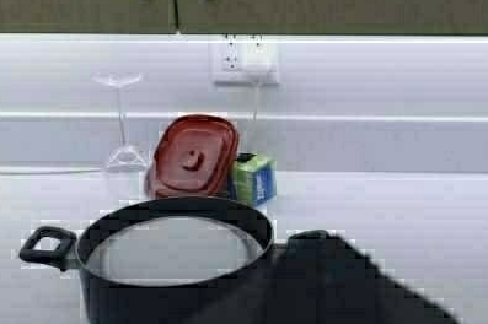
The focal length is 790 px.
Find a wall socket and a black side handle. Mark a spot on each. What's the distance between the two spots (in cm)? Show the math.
Wall socket: at (234, 52), depth: about 125.3 cm
Black side handle: at (53, 258), depth: about 88.9 cm
Difference in the image plane: about 34.3 cm
Depth difference = 125.3 - 88.9 = 36.4 cm
Distance = sqrt(difference in the image plane^2 + depth difference^2) = sqrt(34.3^2 + 36.4^2) = 50.0 cm
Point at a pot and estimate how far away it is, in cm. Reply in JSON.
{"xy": [204, 236], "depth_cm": 96.1}
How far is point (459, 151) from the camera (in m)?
1.296
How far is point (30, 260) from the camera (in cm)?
89.8
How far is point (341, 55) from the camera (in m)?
1.251
